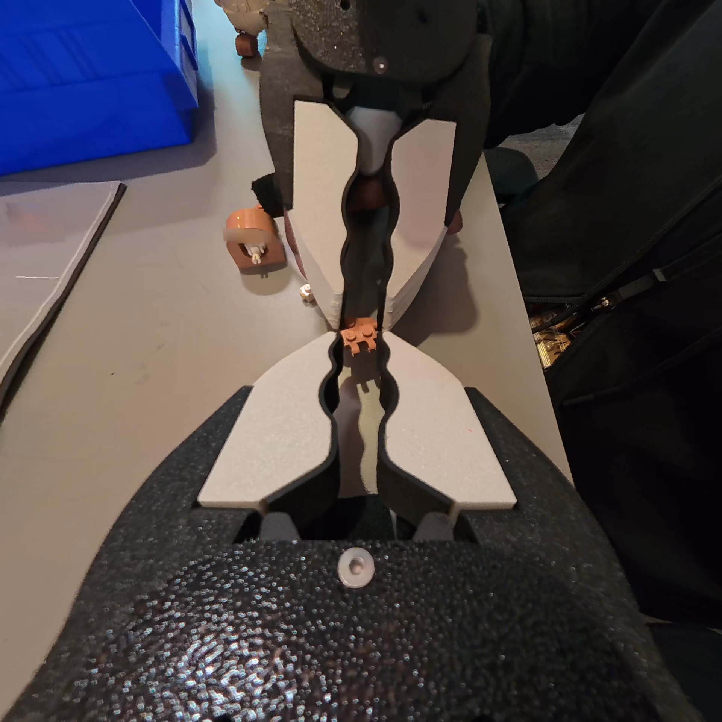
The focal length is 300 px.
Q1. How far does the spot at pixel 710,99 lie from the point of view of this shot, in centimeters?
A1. 15.3

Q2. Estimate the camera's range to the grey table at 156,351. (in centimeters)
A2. 18.0

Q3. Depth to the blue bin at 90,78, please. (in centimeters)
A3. 20.6

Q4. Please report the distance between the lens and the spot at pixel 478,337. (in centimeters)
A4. 18.0

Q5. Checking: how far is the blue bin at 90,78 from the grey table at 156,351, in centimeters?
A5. 19.8

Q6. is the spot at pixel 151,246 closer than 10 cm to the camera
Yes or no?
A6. No.

